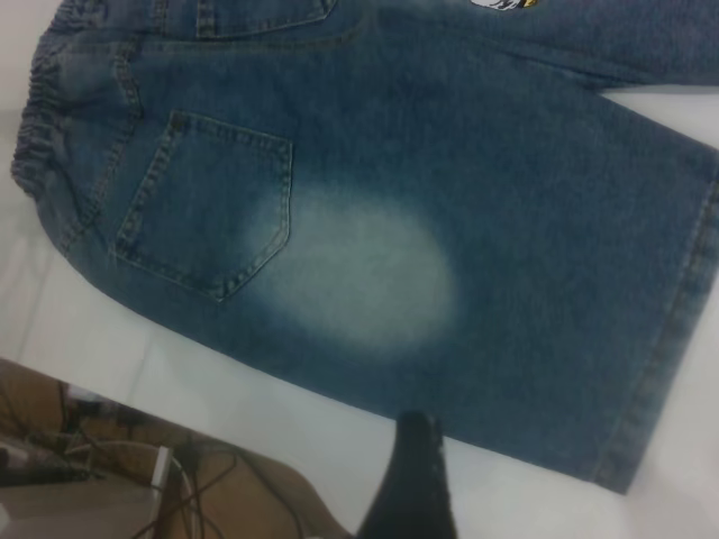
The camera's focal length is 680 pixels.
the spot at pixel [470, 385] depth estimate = 45 centimetres
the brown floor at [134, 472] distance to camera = 133 centimetres
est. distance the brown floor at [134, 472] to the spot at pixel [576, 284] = 112 centimetres
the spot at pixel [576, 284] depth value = 44 centimetres
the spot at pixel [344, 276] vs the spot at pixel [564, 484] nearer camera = the spot at pixel [564, 484]
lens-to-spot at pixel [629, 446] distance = 41 centimetres
